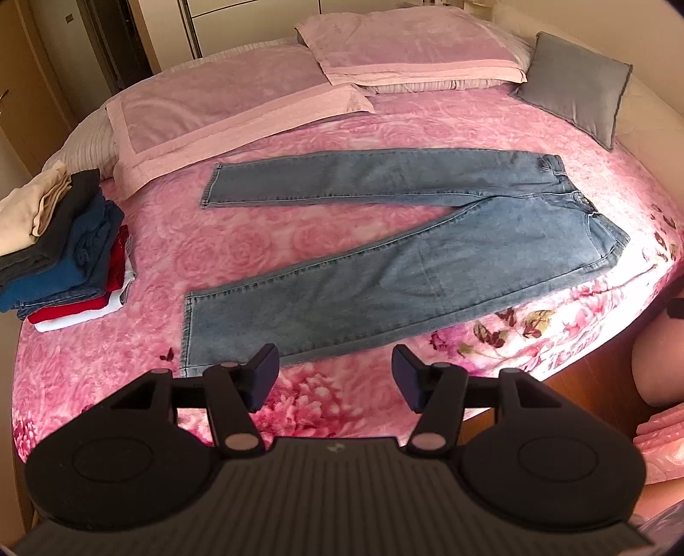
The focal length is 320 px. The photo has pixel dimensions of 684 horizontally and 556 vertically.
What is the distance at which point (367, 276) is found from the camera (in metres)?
0.537

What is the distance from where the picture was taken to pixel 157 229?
2.151 ft

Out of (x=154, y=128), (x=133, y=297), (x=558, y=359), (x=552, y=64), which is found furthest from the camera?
(x=552, y=64)

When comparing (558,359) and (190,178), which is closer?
(558,359)

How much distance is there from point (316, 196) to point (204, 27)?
1848mm

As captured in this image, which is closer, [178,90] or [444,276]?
[444,276]

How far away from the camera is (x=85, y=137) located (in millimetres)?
714

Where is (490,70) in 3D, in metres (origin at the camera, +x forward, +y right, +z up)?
(0.853, 0.536, 0.719)

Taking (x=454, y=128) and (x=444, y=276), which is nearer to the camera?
(x=444, y=276)

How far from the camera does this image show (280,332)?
0.492m

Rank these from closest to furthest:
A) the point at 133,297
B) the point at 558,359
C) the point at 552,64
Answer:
1. the point at 558,359
2. the point at 133,297
3. the point at 552,64

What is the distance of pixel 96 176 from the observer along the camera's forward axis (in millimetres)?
500

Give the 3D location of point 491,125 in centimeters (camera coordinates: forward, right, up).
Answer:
(81.9, 47.5, 46.3)

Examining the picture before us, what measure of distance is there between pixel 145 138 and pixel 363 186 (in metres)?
0.574

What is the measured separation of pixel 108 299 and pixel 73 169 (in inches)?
20.56

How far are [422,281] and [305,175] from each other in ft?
1.229

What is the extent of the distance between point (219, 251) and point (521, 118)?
39.86 inches

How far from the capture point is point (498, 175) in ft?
2.205

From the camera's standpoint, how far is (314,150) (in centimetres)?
76.5

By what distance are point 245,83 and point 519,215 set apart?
2.512 feet

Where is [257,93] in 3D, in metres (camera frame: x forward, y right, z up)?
(0.734, -0.211, 0.486)

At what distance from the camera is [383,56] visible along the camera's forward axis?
78.6 cm

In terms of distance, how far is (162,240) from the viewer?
0.635 m
